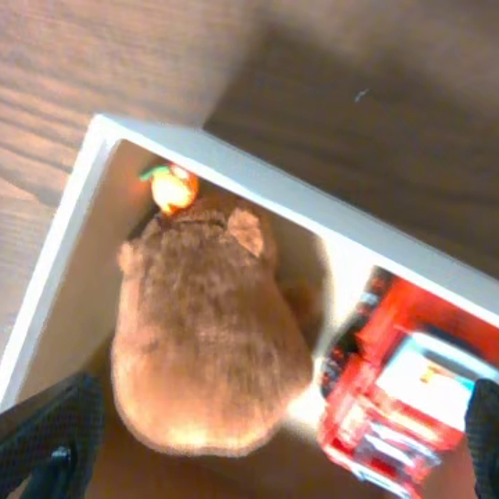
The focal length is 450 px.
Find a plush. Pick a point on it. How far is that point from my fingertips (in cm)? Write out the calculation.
Where the fingertips would meet: pixel (277, 412), depth ≈ 9.5 cm
Plush: pixel (209, 355), depth ≈ 18.2 cm
Forward = object depth − fingertip depth = 18.2 − 9.5 = 8.7 cm
Right of the fingertips ≈ -2.8 cm
Down from the fingertips ≈ 0.9 cm
Distance = √(forward² + right² + down²) = √(8.7² + (-2.8)² + 0.9²) = 9.2 cm
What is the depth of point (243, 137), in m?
0.237
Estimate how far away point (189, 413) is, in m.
0.180
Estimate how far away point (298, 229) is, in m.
0.242
